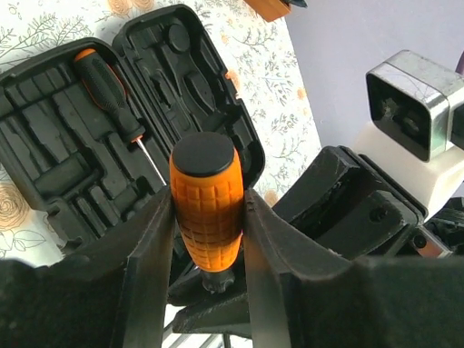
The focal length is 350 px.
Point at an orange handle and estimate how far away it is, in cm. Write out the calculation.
Location: (207, 188)
Edges: (175, 207), (242, 198)
Span in the image = sqrt((242 - 175)^2 + (207 - 198)^2) = 68 px
Physical span: about 2.5 cm
Distance = focal length * physical span / span in the image = 350 * 2.5 / 68 = 12.9 cm
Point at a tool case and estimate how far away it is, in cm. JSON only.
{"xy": [60, 147], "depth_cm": 29.7}
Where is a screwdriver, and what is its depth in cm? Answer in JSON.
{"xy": [102, 82], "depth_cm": 33.0}
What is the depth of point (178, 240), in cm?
39.3
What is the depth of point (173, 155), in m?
0.122
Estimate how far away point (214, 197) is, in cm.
12.1
